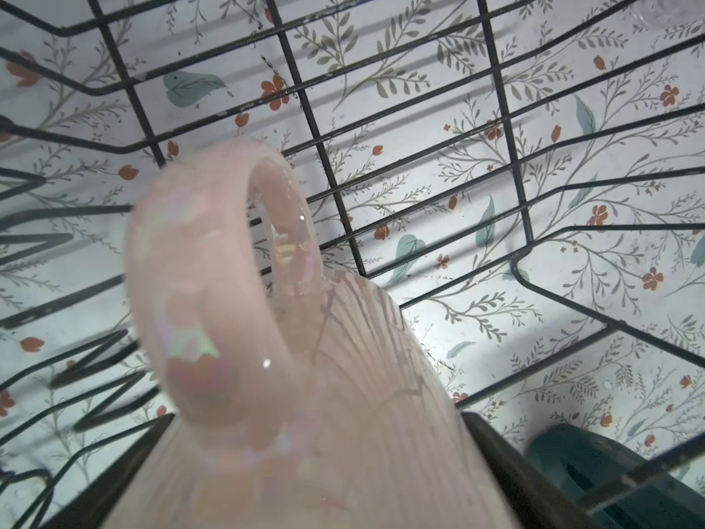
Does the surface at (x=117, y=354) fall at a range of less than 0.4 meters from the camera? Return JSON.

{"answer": true}

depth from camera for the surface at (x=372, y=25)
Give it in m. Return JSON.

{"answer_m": 0.175}

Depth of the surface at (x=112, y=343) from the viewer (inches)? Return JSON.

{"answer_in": 6.6}

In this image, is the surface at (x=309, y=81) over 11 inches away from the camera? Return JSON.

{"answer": false}

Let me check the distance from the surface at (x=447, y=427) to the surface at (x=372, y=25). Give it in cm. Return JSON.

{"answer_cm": 19.6}

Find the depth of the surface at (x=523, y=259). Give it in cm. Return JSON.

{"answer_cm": 22.9}

